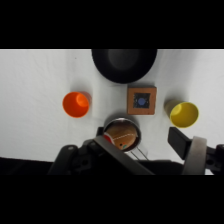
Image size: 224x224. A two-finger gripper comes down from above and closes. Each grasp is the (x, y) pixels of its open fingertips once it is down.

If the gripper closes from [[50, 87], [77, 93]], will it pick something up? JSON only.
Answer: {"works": false, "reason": "finger_hits_object"}

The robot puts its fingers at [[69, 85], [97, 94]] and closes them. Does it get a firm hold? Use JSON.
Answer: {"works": false, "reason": "slips"}

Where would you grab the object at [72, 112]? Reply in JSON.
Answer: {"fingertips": [[69, 91], [87, 114]]}

